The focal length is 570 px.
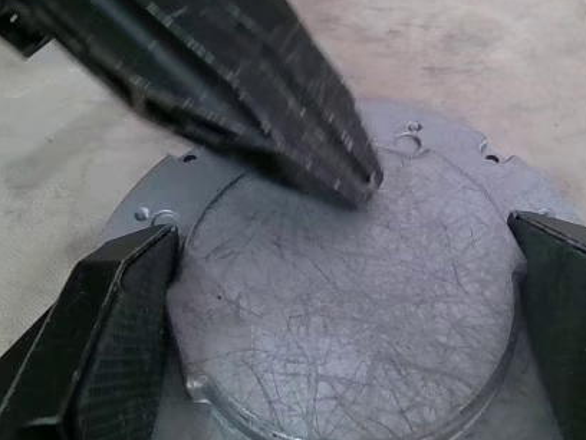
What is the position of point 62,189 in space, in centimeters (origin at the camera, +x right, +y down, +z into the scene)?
(-6.3, -0.9, 15.4)

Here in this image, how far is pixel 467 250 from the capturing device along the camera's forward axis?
9.9 centimetres

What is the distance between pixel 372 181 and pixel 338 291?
2.1 cm

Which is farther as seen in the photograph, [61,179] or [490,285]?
[61,179]

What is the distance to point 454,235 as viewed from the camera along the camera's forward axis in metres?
0.101

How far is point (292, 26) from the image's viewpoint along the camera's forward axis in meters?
0.089

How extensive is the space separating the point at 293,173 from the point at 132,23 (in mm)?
34

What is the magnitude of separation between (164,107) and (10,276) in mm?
81

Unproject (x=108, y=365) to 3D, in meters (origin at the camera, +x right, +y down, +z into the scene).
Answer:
(-0.022, 0.018, 0.069)

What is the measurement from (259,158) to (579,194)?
0.091 metres

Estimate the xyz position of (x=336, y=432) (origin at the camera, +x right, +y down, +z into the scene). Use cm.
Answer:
(0.6, 3.1, 8.4)

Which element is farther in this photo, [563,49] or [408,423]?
[563,49]

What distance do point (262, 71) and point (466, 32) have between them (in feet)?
0.364

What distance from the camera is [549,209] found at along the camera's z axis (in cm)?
10.6

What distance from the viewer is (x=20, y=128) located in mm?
167

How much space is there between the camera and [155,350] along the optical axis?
8.9 cm

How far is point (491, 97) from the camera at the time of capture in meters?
0.159

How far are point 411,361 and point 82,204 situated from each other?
0.327ft

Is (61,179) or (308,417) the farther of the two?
(61,179)

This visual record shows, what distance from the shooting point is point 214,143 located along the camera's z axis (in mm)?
91

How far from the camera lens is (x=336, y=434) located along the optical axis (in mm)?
84
